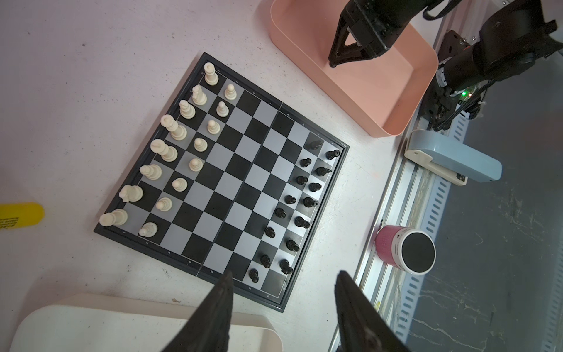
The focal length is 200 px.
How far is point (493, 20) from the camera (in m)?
0.290
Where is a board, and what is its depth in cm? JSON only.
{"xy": [210, 238], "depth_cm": 25.3}
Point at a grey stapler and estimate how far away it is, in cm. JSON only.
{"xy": [437, 152], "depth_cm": 31.7}
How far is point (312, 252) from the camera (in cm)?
30.8
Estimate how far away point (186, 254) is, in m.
0.245
